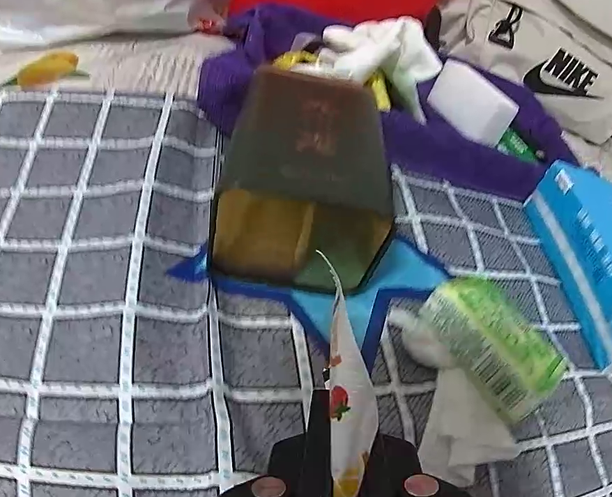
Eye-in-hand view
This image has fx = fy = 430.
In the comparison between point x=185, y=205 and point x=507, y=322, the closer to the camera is point x=507, y=322.
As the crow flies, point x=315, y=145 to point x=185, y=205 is eight centimetres.
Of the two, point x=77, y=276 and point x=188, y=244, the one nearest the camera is point x=77, y=276.
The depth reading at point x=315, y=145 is twenty centimetres.
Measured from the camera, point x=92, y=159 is twenty-four centimetres away.
